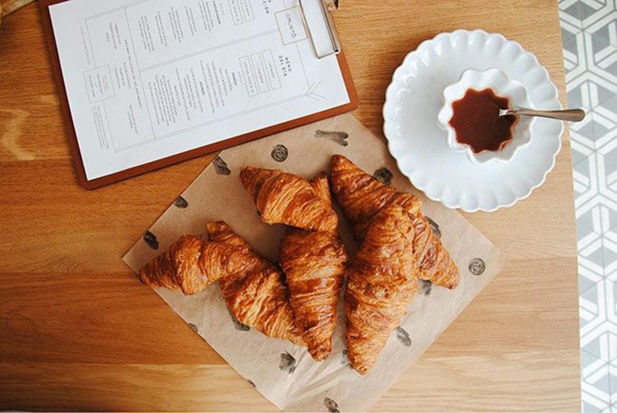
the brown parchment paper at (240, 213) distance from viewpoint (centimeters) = 82.2
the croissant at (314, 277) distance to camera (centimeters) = 77.4
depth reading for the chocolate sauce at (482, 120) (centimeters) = 78.3
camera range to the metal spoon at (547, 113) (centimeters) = 76.9
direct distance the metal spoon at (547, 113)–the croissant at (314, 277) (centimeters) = 25.8
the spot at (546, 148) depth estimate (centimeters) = 80.7
